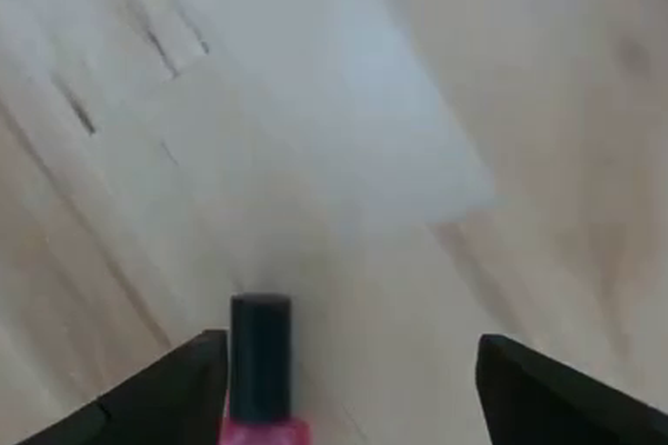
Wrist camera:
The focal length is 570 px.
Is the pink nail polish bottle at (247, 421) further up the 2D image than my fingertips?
no
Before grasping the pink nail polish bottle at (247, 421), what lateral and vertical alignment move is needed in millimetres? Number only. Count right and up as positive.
-23, -29
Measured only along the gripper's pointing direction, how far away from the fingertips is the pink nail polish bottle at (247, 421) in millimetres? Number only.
19
